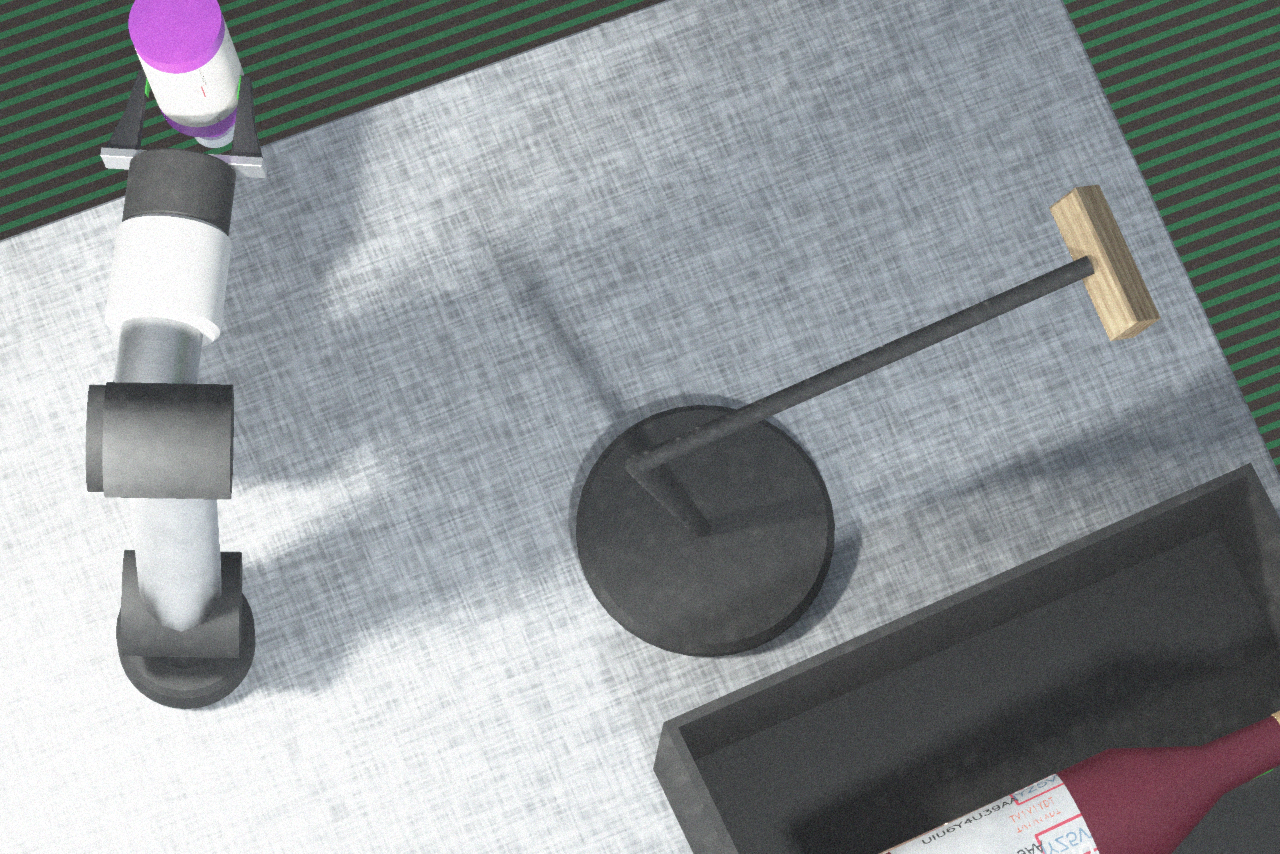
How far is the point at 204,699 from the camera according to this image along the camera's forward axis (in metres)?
3.297

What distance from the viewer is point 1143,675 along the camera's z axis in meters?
3.351

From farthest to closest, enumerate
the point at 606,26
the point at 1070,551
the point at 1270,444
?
the point at 1270,444 → the point at 606,26 → the point at 1070,551

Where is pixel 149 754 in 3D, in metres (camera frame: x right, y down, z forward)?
(-0.305, 0.204, 3.307)

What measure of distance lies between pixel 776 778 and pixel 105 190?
112.6 cm

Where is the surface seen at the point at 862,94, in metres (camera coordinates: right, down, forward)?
(0.145, -0.216, 3.461)

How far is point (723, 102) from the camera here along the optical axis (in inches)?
136.02

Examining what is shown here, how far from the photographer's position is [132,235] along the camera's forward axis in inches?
127.22

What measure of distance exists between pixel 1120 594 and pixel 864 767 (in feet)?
0.656

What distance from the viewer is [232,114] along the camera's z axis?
3.306 meters

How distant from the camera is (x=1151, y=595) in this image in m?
3.367

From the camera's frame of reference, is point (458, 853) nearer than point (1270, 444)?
Yes

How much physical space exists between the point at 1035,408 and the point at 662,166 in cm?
28.8

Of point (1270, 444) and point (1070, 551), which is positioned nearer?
point (1070, 551)

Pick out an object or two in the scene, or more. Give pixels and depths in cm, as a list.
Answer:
- bottle (189,65): 321.2 cm

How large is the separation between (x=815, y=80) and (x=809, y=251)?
118 mm

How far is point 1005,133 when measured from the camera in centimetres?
345.8

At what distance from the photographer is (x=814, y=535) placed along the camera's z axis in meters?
3.352
